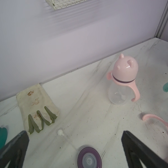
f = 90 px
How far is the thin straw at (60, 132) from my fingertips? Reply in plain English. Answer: 26.8 cm, roughly.
